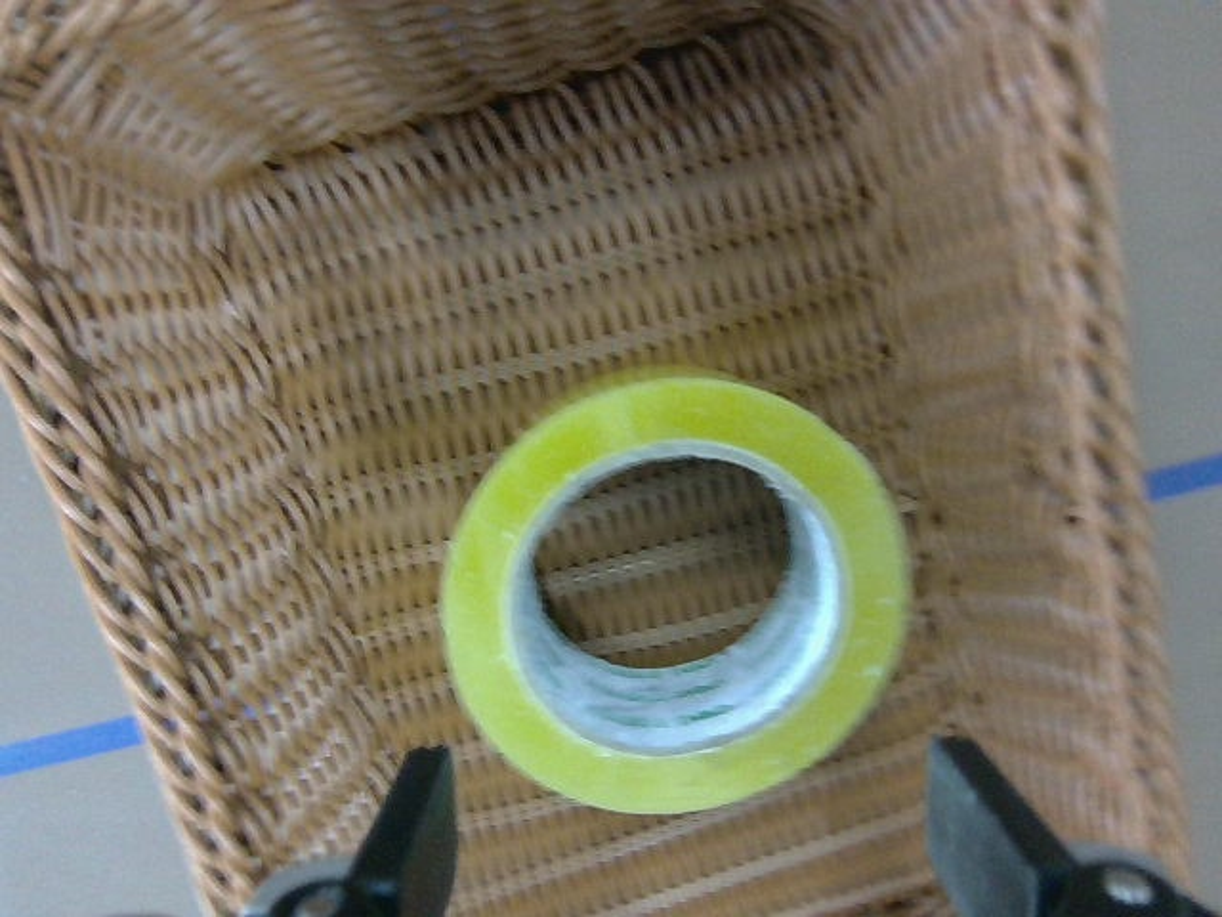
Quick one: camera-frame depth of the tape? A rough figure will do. 0.22m
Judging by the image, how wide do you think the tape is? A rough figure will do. 0.11m
